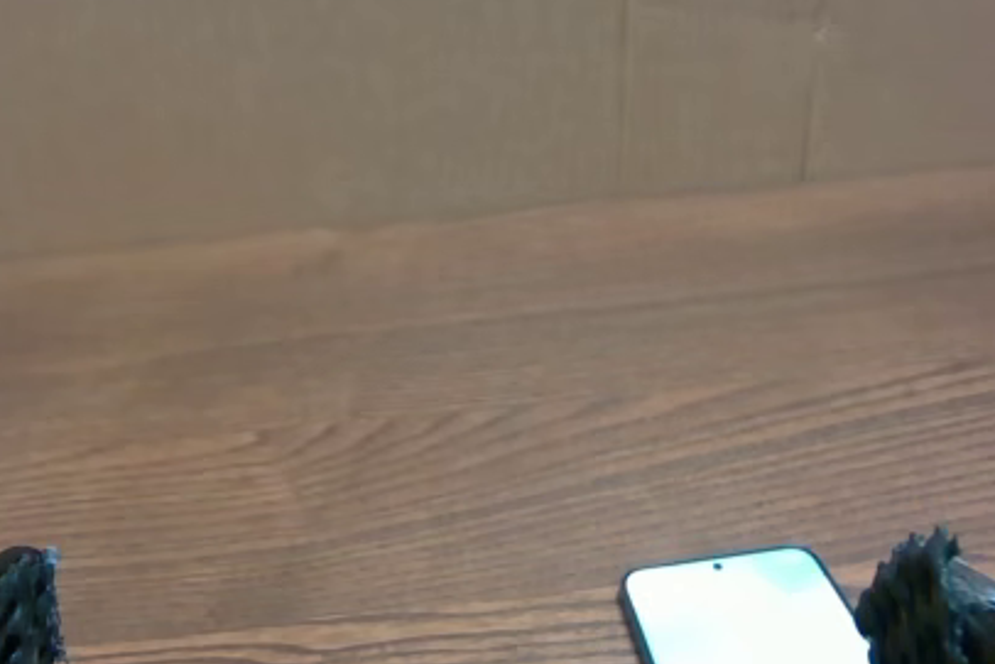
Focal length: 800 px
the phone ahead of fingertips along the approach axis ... 12.2cm
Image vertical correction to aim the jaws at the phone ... down
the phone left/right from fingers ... right: 10.6cm
